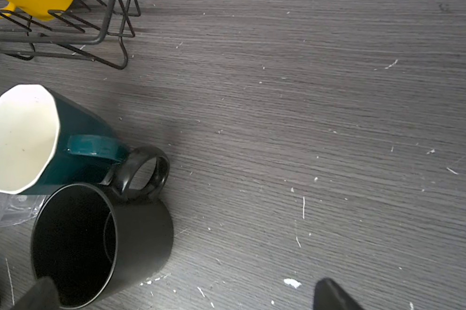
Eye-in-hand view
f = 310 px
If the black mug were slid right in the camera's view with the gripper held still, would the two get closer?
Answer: yes
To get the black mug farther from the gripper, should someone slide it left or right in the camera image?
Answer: left
